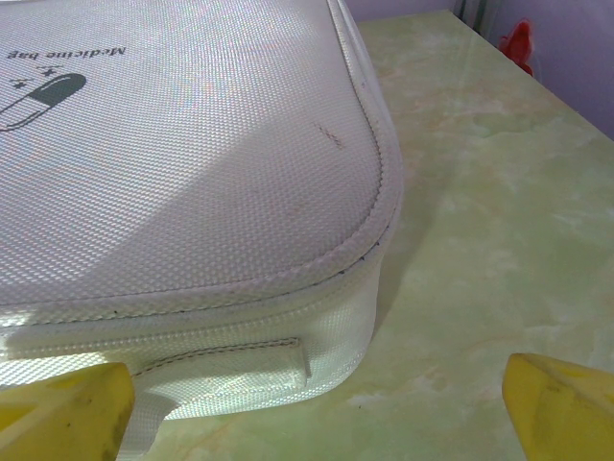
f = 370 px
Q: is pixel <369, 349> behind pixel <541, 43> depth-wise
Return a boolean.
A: False
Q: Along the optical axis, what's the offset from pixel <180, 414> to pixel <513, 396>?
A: About -43 millimetres
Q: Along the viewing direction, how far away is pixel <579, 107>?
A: About 327 millimetres
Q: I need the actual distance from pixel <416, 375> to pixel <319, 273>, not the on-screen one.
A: About 100 millimetres
